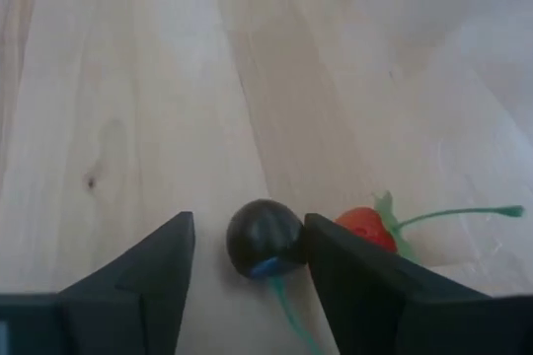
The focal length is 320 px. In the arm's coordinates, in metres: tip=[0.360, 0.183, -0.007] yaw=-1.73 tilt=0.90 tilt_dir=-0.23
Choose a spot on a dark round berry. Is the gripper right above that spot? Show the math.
Dark round berry: pixel (265, 240)
Going straight down, the gripper lands at: (254, 230)
Offset right in the image ≈ 0.001 m
Offset up in the image ≈ -0.006 m
Image right, in the arm's axes = (cos(yaw), sin(yaw)) = (cos(-1.73), sin(-1.73)) = (-0.159, -0.987)
Image up, in the arm's axes = (-sin(yaw), cos(yaw)) = (0.987, -0.159)
Move = offset right · image right + offset up · image up = 0.001 · (-0.159, -0.987) + (-0.006) · (0.987, -0.159) = (-0.006, 0.000) m
Goal = tip + move = (0.360, 0.183) + (-0.006, 0.000) = (0.354, 0.183) m
Length of the move = √((-0.006)² + 0.000²) = 0.006 m
Lined up (within 0.02 m)? 0.006 < 0.02, so yes
